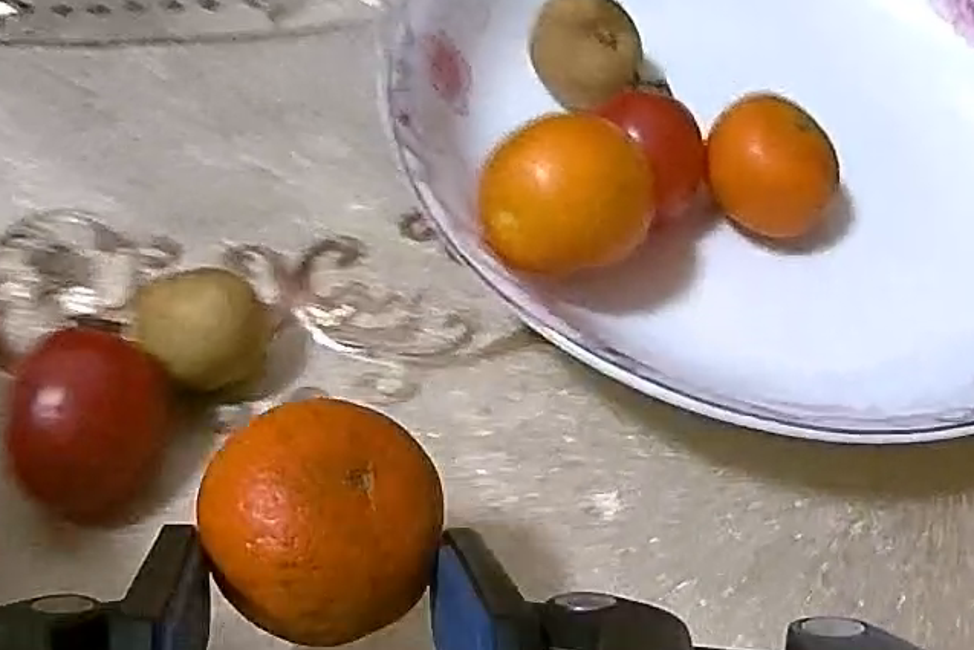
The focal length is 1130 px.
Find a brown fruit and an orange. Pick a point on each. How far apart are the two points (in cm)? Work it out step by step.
Brown fruit: at (581, 48), depth ≈ 24.7 cm
Orange: at (318, 511), depth ≈ 13.2 cm
Gap in the image plane ≈ 9.9 cm
Depth gap = 24.7 - 13.2 = 11.5 cm
Total distance = √(gap in the image plane² + depth gap²) = √(9.9² + 11.5²) = 15.2 cm
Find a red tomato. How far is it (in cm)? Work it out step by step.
Location: (89, 401)
Opposite edges: (75, 520), (99, 329)
Size in the image = √((99 - 75)² + (520 - 329)²) = 193 px
True size ≈ 3.6 cm
Distance = focal length × true size / size in the image = 1130 × 3.6 / 193 = 21.1 cm
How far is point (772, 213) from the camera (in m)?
0.224
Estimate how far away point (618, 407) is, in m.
0.221
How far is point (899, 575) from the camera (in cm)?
19.2
